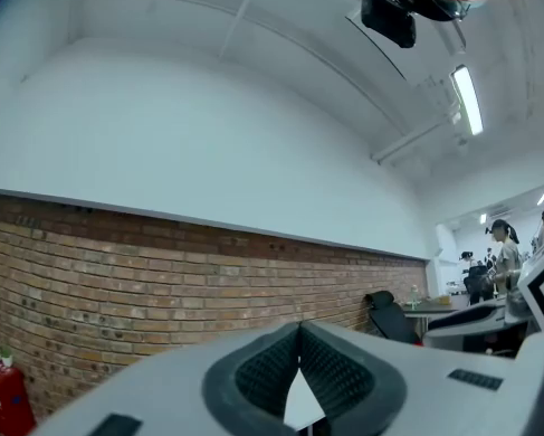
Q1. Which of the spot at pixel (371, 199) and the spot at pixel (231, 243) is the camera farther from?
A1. the spot at pixel (371, 199)

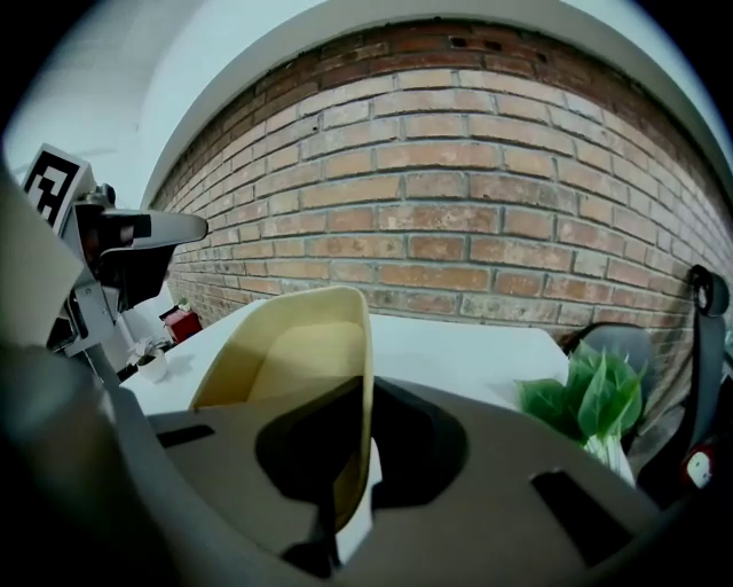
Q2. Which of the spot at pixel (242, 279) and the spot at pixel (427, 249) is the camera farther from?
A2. the spot at pixel (242, 279)

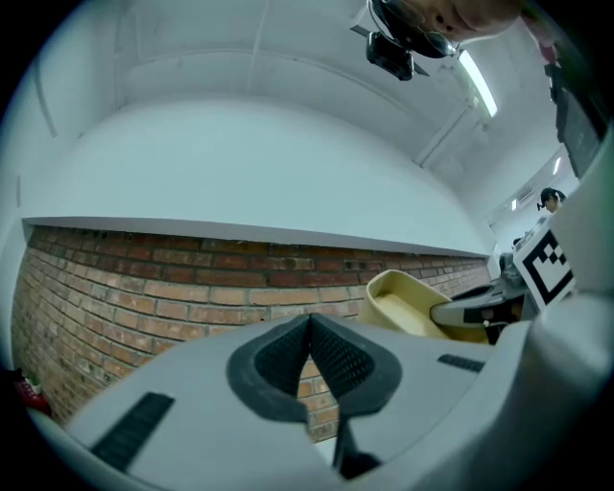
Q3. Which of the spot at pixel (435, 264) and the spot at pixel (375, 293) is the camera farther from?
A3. the spot at pixel (435, 264)

